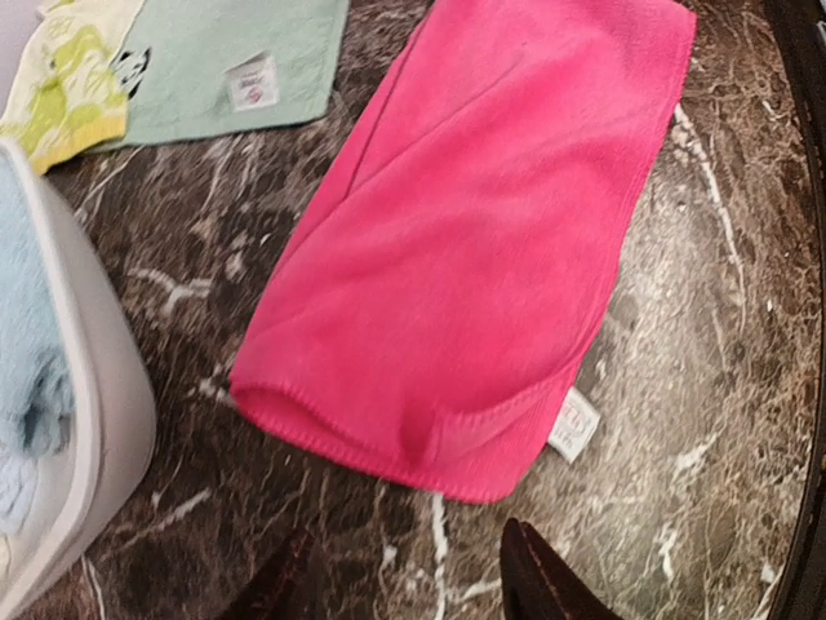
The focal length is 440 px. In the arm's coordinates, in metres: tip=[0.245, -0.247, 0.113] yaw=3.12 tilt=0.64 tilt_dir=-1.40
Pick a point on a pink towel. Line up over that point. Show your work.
Pink towel: pixel (429, 317)
Where the gripper would land: (440, 481)
Error right in the image ≈ -0.003 m
Error up in the image ≈ 0.069 m
Image right, in the arm's axes = (cos(yaw), sin(yaw)) = (cos(3.12), sin(3.12)) = (-1.000, 0.022)
Image up, in the arm's axes = (-sin(yaw), cos(yaw)) = (-0.022, -1.000)
Move = error right × image right + error up × image up = -0.003 × (-1.000, 0.022) + 0.069 × (-0.022, -1.000) = (0.001, -0.069) m
Goal = tip + move = (0.245, -0.247) + (0.001, -0.069) = (0.246, -0.316) m
Length of the move = √(0.001² + (-0.069)²) = 0.069 m
Already lined up (within 0.02 m)? 0.069 ≥ 0.02, so no
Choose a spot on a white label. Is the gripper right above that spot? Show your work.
White label: pixel (577, 420)
Where the gripper would land: (440, 481)
Error right in the image ≈ 0.061 m
Error up in the image ≈ 0.023 m
Image right, in the arm's axes = (cos(yaw), sin(yaw)) = (cos(3.12), sin(3.12)) = (-1.000, 0.022)
Image up, in the arm's axes = (-sin(yaw), cos(yaw)) = (-0.022, -1.000)
Move = error right × image right + error up × image up = 0.061 × (-1.000, 0.022) + 0.023 × (-0.022, -1.000) = (-0.062, -0.022) m
Goal = tip + move = (0.245, -0.247) + (-0.062, -0.022) = (0.183, -0.269) m
Length of the move = √((-0.062)² + (-0.022)²) = 0.066 m
Lined up (within 0.02 m)? 0.066 ≥ 0.02, so no
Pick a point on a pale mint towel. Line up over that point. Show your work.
Pale mint towel: pixel (182, 44)
Where the gripper would land: (440, 481)
Error right in the image ≈ -0.183 m
Error up in the image ≈ 0.290 m
Image right, in the arm's axes = (cos(yaw), sin(yaw)) = (cos(3.12), sin(3.12)) = (-1.000, 0.022)
Image up, in the arm's axes = (-sin(yaw), cos(yaw)) = (-0.022, -1.000)
Move = error right × image right + error up × image up = -0.183 × (-1.000, 0.022) + 0.290 × (-0.022, -1.000) = (0.177, -0.294) m
Goal = tip + move = (0.245, -0.247) + (0.177, -0.294) = (0.422, -0.541) m
Length of the move = √(0.177² + (-0.294)²) = 0.343 m
Already lined up (within 0.02 m)? 0.343 ≥ 0.02, so no
